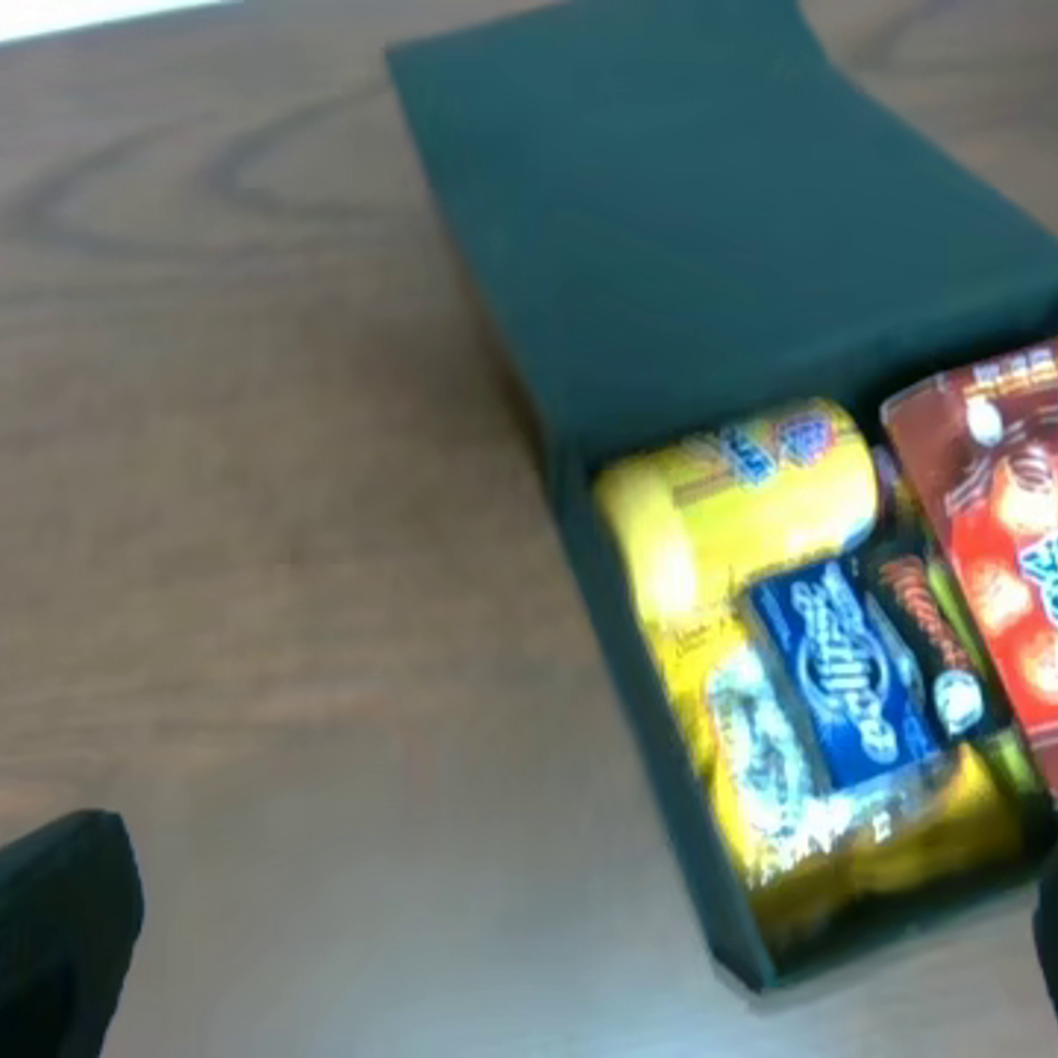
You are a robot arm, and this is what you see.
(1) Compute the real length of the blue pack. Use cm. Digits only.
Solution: 7.3
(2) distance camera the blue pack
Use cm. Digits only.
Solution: 31.3
